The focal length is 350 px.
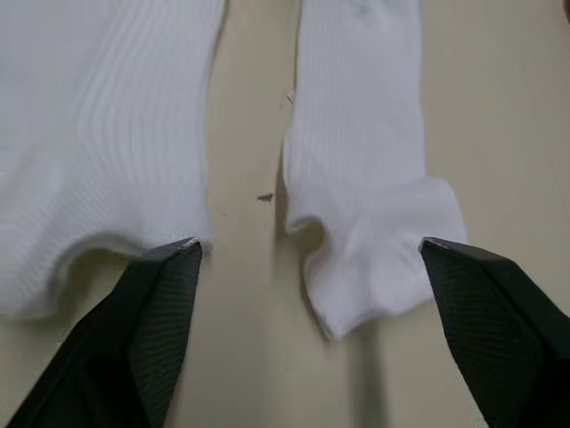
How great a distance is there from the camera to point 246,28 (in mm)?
151

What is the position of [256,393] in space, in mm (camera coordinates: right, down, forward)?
(-8, 54, 103)

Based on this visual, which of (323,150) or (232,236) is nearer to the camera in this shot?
(232,236)

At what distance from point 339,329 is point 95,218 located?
0.282ft

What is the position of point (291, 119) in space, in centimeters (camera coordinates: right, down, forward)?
(0.3, -3.8, 14.4)

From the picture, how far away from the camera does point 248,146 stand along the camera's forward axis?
0.427 ft

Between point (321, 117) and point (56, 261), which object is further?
point (321, 117)

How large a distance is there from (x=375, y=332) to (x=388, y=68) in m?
0.140

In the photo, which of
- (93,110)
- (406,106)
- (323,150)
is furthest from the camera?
(406,106)

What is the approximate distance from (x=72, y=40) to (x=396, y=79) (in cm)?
15.3

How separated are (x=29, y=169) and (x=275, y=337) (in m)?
0.084

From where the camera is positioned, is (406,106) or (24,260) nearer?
(24,260)

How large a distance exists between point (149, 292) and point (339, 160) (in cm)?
10.2

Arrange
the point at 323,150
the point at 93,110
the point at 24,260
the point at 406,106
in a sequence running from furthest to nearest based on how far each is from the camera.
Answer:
the point at 406,106
the point at 323,150
the point at 93,110
the point at 24,260

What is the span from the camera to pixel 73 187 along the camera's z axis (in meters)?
0.089

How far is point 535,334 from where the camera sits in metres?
0.059

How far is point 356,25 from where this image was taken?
0.619 ft

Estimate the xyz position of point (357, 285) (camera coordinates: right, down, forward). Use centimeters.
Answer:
(2.7, 2.7, 12.9)

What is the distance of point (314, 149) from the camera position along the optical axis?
0.471ft

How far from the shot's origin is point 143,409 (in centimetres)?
6.2

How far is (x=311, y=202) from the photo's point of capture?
133 mm

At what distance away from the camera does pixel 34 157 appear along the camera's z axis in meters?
0.089

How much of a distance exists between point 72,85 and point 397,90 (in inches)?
6.01
